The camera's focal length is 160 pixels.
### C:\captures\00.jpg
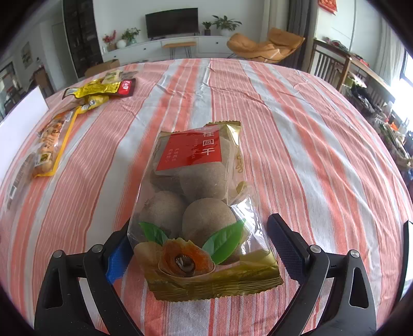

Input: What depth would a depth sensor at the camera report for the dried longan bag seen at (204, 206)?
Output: 0.076 m
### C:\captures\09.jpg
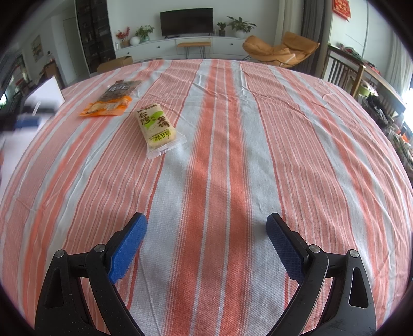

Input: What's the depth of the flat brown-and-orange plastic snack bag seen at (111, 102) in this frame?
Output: 0.227 m
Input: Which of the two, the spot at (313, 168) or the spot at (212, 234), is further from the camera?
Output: the spot at (313, 168)
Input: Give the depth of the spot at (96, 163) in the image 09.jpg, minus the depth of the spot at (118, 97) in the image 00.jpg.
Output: -0.094 m
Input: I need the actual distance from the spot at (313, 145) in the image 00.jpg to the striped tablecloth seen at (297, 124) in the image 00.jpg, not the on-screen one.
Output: 0.043 m
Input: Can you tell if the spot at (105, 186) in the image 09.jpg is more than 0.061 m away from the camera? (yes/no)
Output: yes
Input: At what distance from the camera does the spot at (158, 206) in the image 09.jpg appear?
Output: 0.128 m
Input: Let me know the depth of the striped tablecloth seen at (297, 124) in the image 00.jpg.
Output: 0.197 m
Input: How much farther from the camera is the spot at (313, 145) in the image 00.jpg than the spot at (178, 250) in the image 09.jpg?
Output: 0.065 m
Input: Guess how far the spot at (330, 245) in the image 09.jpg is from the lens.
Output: 0.101 m
